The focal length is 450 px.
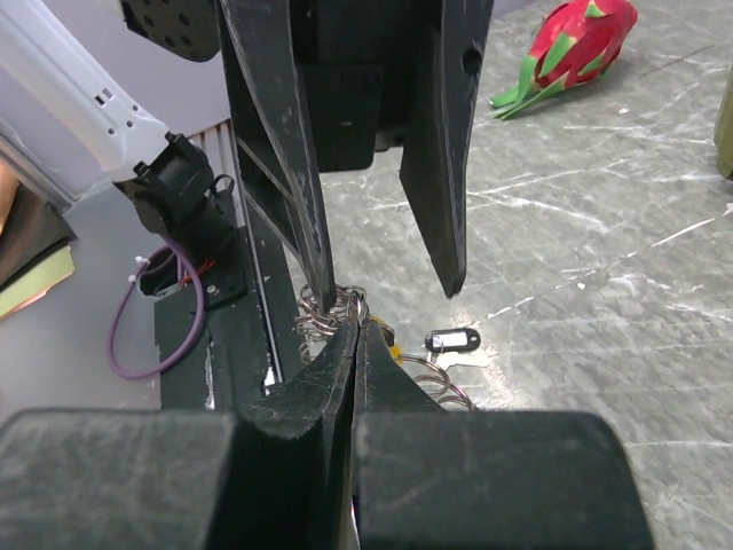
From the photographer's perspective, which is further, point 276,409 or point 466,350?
point 466,350

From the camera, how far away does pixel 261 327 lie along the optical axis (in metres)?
0.472

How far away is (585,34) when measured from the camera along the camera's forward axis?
0.506m

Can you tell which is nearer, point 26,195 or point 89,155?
point 89,155

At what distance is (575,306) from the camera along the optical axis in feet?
1.288

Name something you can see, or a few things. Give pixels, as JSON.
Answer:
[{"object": "keyring", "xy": [317, 322]}]

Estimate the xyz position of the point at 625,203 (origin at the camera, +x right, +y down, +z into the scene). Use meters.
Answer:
(0.249, -0.069, 0.444)

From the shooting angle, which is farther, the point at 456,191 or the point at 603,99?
the point at 603,99

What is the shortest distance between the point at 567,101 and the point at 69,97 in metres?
0.541

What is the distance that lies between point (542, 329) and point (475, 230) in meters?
0.132

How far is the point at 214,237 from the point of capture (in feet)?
1.754

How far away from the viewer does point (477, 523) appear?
0.095ft

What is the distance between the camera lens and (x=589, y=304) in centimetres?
39.0

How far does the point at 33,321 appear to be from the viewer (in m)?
0.576

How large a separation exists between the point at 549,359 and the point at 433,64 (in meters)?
0.286

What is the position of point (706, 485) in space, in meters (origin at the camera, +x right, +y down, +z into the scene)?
(0.216, 0.139, 0.291)

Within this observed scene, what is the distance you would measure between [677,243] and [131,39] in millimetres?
725

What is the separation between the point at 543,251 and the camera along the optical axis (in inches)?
17.15
